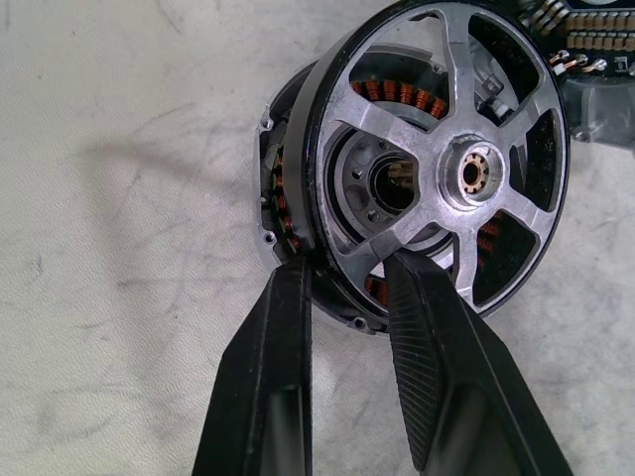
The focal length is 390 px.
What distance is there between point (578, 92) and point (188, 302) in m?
0.145

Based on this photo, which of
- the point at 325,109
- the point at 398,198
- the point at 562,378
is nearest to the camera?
the point at 325,109

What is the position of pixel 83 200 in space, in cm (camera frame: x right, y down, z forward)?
(-7.5, -1.2, 12.8)

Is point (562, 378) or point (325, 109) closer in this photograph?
point (325, 109)

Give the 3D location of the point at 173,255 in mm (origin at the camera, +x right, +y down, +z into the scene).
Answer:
(-47, 6, 132)

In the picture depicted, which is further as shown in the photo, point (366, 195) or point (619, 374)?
point (619, 374)

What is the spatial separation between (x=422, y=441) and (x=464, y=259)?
4.8 cm

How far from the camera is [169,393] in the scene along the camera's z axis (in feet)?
0.412

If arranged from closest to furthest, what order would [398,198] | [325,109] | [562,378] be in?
1. [325,109]
2. [398,198]
3. [562,378]

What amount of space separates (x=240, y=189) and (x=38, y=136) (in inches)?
2.61

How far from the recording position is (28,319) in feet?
0.394

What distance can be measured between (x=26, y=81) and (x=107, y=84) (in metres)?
0.024

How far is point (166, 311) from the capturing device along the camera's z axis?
0.424 feet

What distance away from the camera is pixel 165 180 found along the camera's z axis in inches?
5.17

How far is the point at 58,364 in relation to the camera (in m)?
0.120

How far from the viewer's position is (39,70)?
0.126m

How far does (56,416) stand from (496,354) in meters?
0.126

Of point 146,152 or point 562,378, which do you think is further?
point 562,378

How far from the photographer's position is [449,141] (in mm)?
93

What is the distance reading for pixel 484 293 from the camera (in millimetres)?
113

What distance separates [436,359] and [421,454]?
21 millimetres

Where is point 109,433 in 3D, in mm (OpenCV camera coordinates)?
(-63, 61, 120)

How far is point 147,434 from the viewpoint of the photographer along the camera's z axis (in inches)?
4.81
